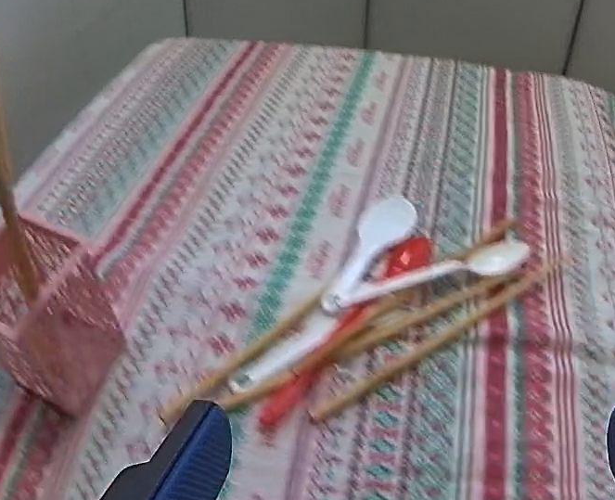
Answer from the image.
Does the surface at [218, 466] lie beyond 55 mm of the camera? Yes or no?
yes

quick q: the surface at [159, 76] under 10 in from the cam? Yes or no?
no

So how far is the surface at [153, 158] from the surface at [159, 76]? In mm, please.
approximately 164 mm

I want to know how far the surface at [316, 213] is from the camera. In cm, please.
approximately 47.7 cm

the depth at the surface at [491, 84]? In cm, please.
approximately 61.6 cm

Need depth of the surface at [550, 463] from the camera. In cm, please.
approximately 30.6 cm

